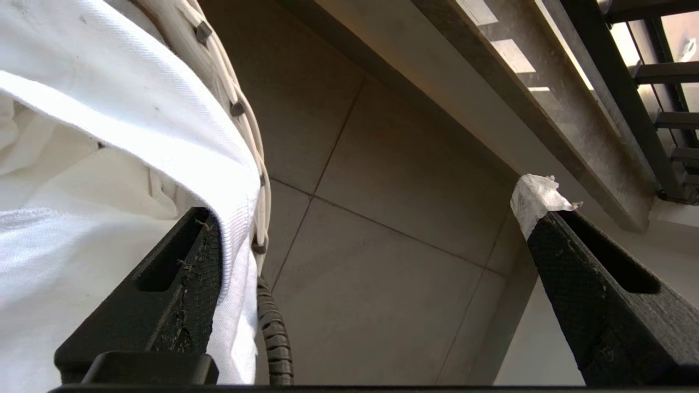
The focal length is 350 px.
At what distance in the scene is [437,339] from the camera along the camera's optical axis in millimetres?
885

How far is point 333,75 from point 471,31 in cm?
24.6

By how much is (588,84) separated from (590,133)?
0.094 metres

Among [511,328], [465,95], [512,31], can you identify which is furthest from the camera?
[511,328]

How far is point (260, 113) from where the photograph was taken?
0.499 m

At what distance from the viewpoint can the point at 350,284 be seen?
0.667 metres

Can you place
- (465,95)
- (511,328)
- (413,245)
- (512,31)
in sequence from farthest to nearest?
(511,328), (413,245), (465,95), (512,31)

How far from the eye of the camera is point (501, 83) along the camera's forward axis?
42.4 centimetres

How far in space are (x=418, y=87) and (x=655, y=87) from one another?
30.8 cm

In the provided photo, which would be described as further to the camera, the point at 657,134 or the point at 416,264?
the point at 416,264

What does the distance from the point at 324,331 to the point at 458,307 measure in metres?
0.403

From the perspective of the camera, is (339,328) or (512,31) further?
(339,328)

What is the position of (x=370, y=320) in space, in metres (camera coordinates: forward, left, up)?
(0.722, -0.040, -0.247)

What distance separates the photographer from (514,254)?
99.0 cm

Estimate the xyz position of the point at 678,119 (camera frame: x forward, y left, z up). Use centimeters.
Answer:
(49.1, -46.2, 11.4)

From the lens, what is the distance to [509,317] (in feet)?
3.323

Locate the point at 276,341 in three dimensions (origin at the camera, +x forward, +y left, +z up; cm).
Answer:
(17.3, 3.7, -7.0)

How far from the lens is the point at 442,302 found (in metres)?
0.847

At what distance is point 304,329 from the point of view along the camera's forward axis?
0.633m

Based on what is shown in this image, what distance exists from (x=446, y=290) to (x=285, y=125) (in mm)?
560

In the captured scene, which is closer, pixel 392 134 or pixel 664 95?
pixel 664 95

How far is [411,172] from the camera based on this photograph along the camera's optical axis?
2.227ft

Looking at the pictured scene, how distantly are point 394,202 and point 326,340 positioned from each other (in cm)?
29.4
